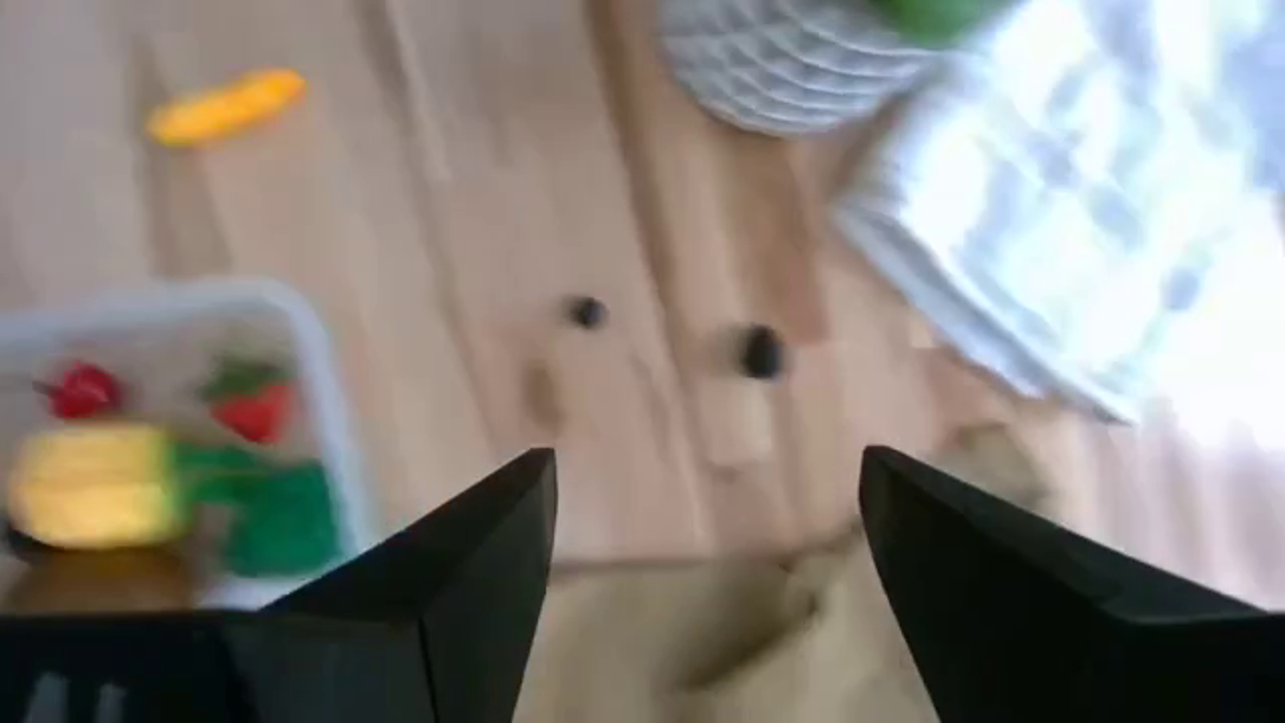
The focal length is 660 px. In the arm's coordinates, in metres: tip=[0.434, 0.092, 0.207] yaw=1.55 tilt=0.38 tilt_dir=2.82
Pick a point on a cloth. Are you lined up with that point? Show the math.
Cloth: pixel (1047, 197)
Where the gripper would land: (626, 399)
Gap right in the image ≈ 0.214 m
Gap up in the image ≈ 0.103 m
Image right, in the arm's axes = (cos(yaw), sin(yaw)) = (cos(1.55), sin(1.55)) = (0.021, 1.000)
Image up, in the arm's axes = (-sin(yaw), cos(yaw)) = (-1.000, 0.021)
Move = gap right * image right + gap up * image up = 0.214 * (0.021, 1.000) + 0.103 * (-1.000, 0.021) = (-0.099, 0.216) m
Target = tip + move = (0.434, 0.092) + (-0.099, 0.216) = (0.335, 0.308) m
Length of the move = sqrt((-0.099)^2 + 0.216^2) = 0.238 m
Lined up (within 0.02 m)? 0.238 >= 0.02, so no
